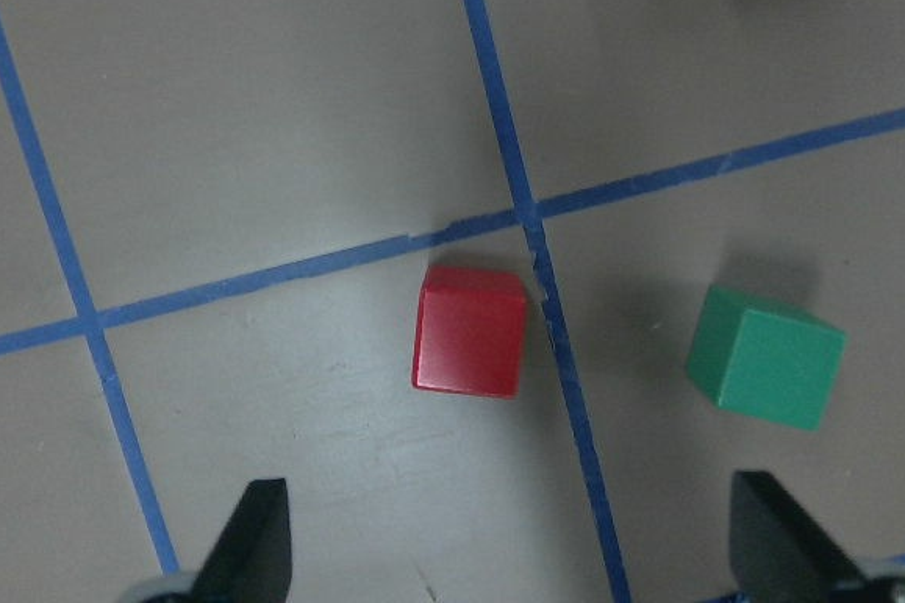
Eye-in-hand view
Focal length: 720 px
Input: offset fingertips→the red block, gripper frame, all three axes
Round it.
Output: The gripper-frame move from the fingertips to the red block is 0cm left, 1cm up and 16cm forward.
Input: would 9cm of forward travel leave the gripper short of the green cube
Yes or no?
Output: yes
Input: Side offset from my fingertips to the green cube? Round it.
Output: To line the gripper up with the green cube, it needs to move 13cm right.
